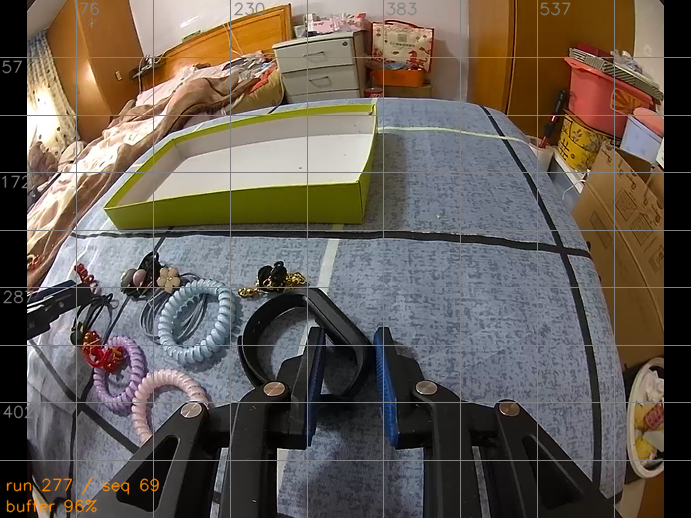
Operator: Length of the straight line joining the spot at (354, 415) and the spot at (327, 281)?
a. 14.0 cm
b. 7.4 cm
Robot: b. 7.4 cm
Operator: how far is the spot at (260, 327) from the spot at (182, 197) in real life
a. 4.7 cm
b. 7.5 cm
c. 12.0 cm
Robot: c. 12.0 cm
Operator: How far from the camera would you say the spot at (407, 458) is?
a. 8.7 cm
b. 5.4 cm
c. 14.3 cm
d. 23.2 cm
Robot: a. 8.7 cm
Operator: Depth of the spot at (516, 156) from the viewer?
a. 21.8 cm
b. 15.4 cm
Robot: a. 21.8 cm
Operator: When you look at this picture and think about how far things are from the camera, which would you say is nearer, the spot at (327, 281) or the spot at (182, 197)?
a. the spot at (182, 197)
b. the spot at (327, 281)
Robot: b. the spot at (327, 281)
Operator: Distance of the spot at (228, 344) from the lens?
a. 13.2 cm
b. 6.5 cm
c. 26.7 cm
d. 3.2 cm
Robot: a. 13.2 cm
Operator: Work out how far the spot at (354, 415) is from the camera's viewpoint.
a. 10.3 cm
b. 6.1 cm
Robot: a. 10.3 cm
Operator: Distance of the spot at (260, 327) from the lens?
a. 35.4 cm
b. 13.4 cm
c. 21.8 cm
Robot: b. 13.4 cm
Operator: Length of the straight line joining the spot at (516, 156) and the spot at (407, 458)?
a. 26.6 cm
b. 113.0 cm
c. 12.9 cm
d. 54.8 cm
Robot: a. 26.6 cm
